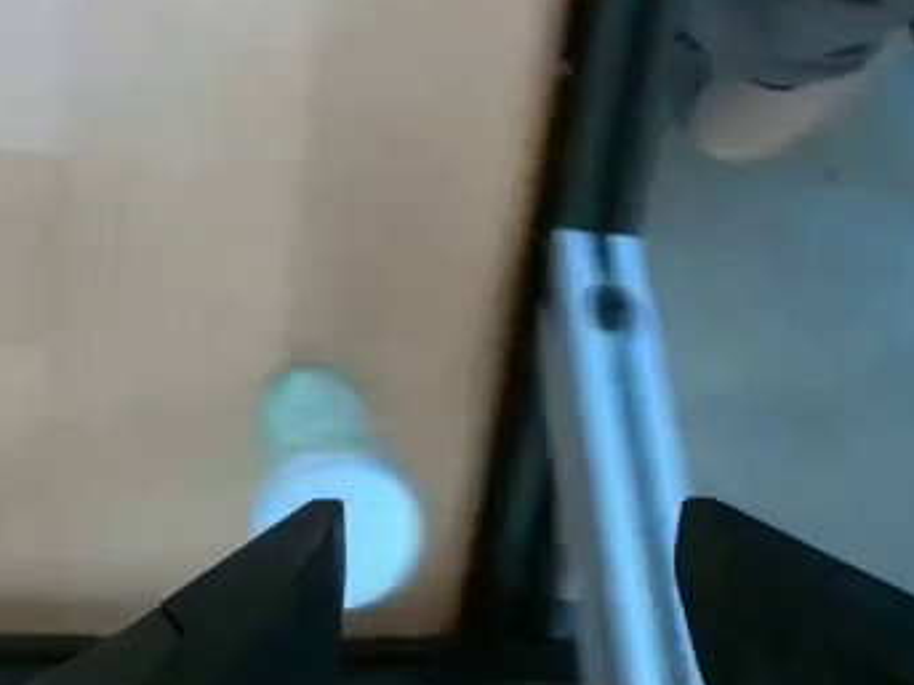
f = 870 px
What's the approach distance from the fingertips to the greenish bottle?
1.1 inches.
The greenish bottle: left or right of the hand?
Left.
